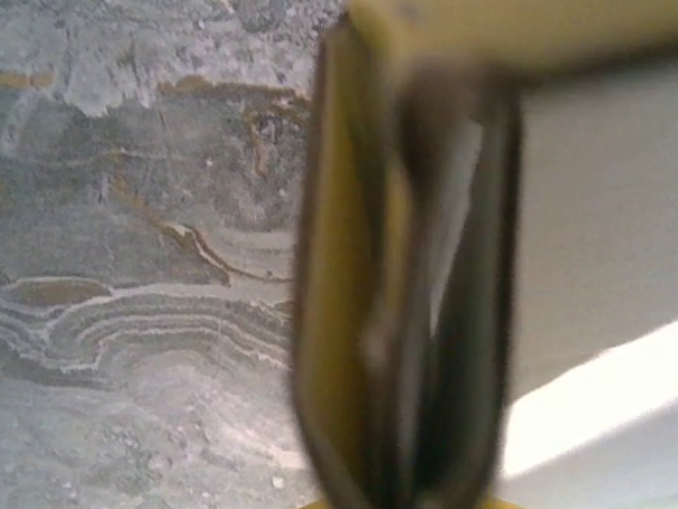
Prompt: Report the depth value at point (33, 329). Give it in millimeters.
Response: about 115 mm

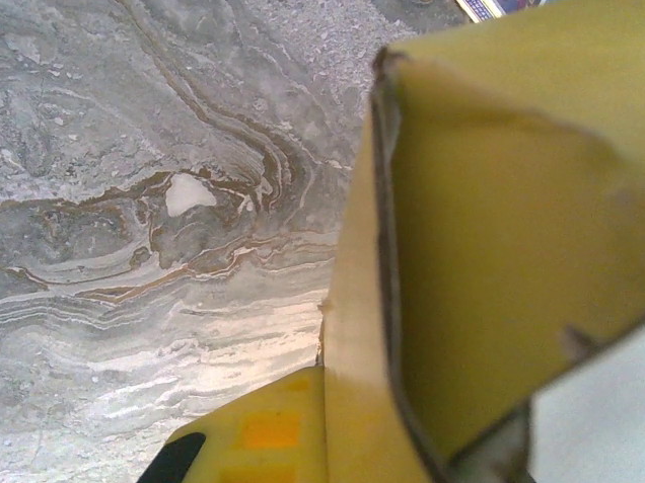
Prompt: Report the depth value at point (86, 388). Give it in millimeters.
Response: about 171 mm

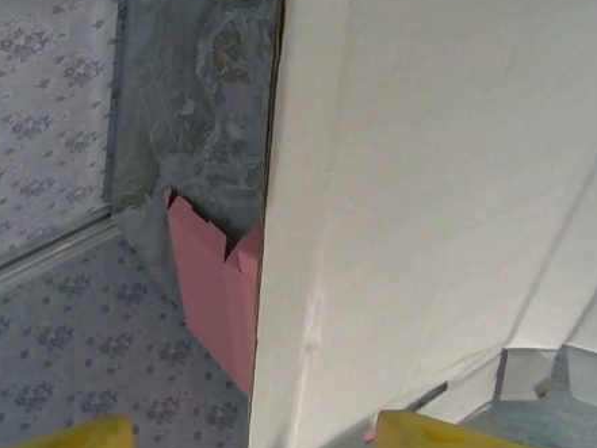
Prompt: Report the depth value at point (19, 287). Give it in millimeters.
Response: about 746 mm

